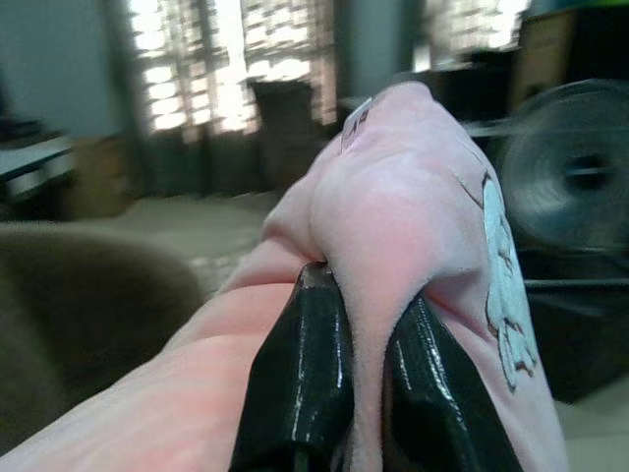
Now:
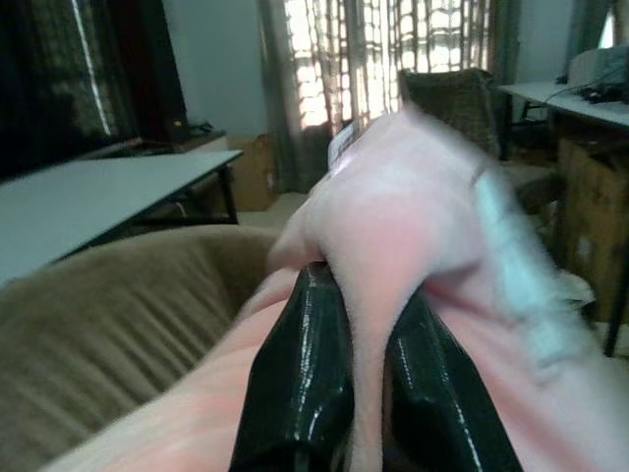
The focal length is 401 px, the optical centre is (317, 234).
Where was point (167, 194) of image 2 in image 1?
out of view
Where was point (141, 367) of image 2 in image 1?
out of view
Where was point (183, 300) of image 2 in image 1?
out of view
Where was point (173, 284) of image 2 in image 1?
out of view
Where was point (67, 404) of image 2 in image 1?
out of view
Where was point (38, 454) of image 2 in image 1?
out of view
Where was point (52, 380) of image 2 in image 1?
out of view
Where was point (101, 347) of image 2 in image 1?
out of view
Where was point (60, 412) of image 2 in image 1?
out of view
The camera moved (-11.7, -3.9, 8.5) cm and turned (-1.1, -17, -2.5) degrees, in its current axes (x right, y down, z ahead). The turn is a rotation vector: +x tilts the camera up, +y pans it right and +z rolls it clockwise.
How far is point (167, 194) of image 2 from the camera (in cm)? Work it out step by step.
Same point in image 1: out of view, so can't triangulate
Depth ≈ 89.5 cm
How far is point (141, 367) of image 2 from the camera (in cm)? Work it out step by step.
Same point in image 1: out of view, so can't triangulate
Depth ≈ 53.0 cm
